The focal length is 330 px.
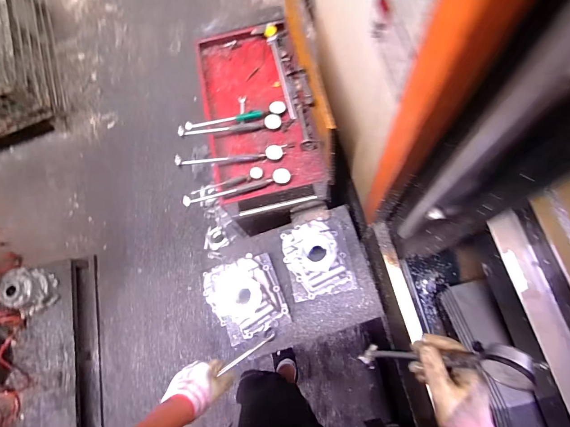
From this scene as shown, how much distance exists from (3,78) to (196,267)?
123.3 centimetres

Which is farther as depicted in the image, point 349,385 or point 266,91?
point 349,385

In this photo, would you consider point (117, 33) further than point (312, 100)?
Yes

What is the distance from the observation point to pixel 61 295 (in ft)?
5.207

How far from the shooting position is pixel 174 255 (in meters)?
1.772

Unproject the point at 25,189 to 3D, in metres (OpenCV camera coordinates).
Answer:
(-1.429, -0.131, 1.943)

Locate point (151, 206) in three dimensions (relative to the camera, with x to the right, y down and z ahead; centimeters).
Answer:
(-71.1, -3.8, 183.7)

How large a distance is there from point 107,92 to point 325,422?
2.130 metres

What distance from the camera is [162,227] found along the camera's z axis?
180.9 centimetres

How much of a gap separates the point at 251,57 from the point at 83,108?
1.326 metres

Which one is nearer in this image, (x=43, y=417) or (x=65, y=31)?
(x=43, y=417)

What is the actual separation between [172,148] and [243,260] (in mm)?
1117

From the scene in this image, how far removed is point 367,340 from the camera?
146.3cm

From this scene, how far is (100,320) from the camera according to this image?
1.659 meters

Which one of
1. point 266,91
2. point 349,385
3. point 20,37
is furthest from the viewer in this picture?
point 20,37

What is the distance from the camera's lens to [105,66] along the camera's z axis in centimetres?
213.8

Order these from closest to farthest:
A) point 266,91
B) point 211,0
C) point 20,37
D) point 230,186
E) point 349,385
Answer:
point 230,186 → point 266,91 → point 349,385 → point 20,37 → point 211,0

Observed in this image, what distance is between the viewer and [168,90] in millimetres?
2054

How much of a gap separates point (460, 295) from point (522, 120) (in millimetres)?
951

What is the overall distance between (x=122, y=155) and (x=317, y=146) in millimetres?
1340

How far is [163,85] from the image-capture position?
2.058 meters

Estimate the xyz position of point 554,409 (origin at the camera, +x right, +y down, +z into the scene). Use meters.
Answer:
(0.671, 0.488, 0.788)

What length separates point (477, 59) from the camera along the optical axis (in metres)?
0.316
